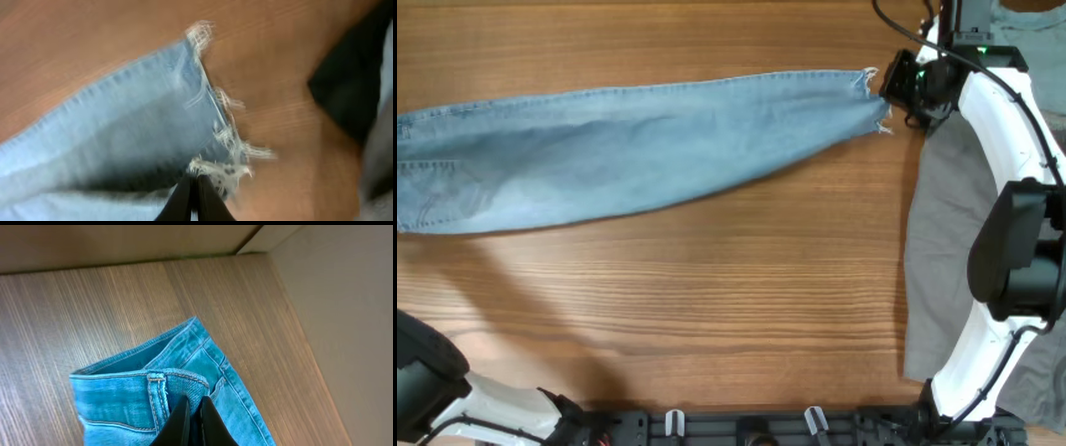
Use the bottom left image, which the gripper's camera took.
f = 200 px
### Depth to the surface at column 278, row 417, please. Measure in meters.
0.359

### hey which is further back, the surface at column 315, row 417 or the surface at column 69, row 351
surface at column 315, row 417

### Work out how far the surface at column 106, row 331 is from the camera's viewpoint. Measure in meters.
0.265

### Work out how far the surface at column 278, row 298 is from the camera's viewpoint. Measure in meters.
0.450

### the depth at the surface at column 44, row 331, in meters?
0.232

